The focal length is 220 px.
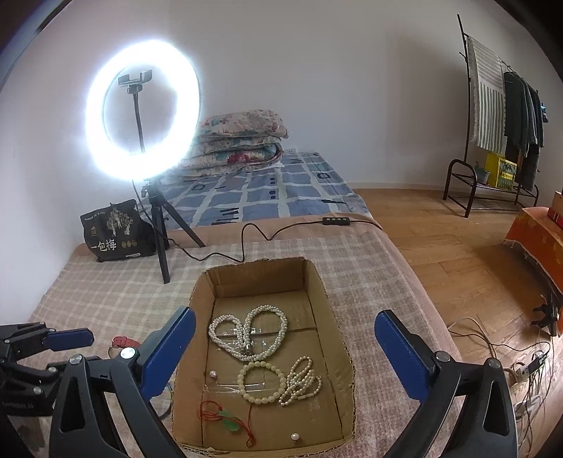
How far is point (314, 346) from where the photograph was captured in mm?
265

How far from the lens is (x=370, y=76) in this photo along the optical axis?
1126 millimetres

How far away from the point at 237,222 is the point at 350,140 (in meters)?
1.29

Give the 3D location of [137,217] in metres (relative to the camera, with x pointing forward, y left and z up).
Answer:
(0.433, 0.350, 0.066)

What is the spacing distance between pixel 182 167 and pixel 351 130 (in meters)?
1.19

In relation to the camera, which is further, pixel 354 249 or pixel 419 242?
pixel 419 242

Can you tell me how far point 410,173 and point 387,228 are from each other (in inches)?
33.13

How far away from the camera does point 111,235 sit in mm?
442

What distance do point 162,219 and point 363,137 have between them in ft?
5.02

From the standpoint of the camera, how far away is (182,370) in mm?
190

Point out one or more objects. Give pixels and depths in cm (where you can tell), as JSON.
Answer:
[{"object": "cream bead bracelet", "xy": [262, 382]}, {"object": "long pearl necklace", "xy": [246, 331]}, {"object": "black tripod", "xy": [158, 226], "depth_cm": 39.0}, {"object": "open cardboard box", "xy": [323, 323], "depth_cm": 26.1}, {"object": "small pearl strand", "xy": [303, 382]}, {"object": "red watch strap", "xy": [121, 341], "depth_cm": 21.8}]

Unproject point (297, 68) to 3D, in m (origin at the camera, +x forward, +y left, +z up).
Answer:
(1.121, -0.104, 1.211)

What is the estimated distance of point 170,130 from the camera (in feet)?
0.94

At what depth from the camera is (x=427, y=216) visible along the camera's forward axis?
1.23m

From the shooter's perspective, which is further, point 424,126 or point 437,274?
point 424,126

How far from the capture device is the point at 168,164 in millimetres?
328

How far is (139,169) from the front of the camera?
1.065ft

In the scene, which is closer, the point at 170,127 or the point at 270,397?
the point at 270,397
